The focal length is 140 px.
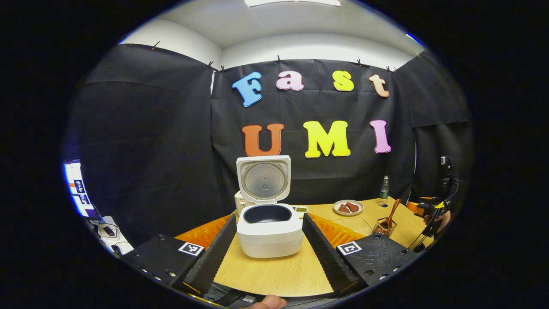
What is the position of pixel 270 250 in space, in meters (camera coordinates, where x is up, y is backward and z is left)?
(-0.328, -0.330, 0.011)

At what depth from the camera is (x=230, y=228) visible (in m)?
0.115

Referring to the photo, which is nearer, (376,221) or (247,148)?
(376,221)

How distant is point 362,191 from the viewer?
855mm

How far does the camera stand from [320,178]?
2.999ft

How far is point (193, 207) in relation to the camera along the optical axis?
0.789 m

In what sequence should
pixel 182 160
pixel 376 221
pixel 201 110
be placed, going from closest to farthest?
pixel 376 221
pixel 182 160
pixel 201 110

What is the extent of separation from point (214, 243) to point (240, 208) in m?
0.677

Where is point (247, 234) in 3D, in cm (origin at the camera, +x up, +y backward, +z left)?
(-24.6, -31.8, 7.5)

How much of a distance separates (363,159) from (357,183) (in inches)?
7.98

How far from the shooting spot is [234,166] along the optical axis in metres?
0.998

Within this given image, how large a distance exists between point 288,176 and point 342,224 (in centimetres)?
39.8

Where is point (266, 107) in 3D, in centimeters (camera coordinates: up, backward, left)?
(42.8, -96.8, 6.0)

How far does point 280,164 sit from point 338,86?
85.2cm

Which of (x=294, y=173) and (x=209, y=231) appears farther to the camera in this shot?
(x=294, y=173)

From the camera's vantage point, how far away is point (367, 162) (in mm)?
819

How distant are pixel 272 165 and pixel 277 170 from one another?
0.113 ft

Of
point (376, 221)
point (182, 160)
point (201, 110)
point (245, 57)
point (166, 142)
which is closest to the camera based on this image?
point (376, 221)

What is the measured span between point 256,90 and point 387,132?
3.611 ft

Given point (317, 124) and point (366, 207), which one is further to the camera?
point (317, 124)

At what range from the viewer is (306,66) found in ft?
2.927

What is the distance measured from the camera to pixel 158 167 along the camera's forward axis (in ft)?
1.964

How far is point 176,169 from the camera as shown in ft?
2.367
